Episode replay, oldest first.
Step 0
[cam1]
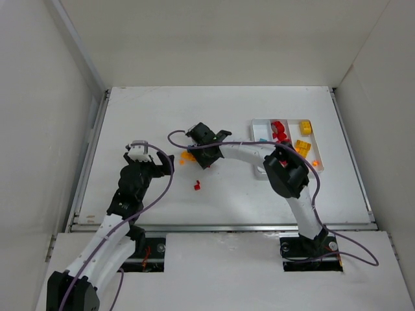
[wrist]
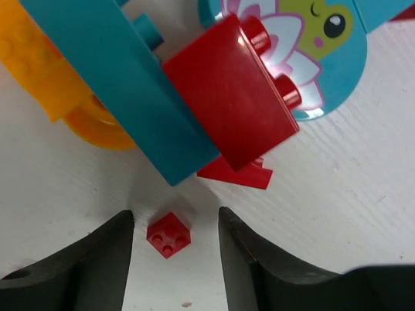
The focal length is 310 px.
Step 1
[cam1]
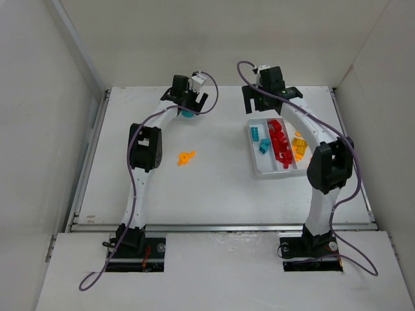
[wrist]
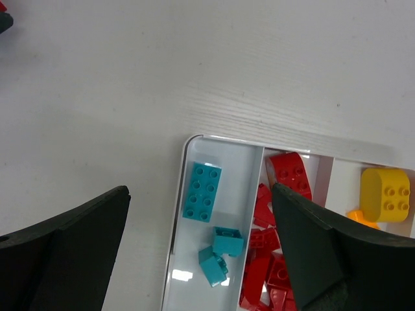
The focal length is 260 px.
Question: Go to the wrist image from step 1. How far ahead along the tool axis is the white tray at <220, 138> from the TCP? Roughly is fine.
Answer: About 12 cm along the axis.

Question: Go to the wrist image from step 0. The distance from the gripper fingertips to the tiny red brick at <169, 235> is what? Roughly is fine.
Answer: Something like 1 cm.

